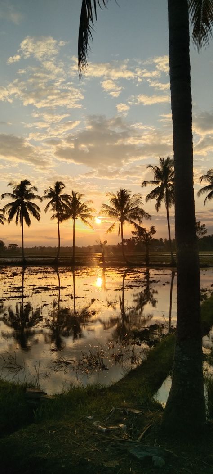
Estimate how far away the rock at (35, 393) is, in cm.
524.2
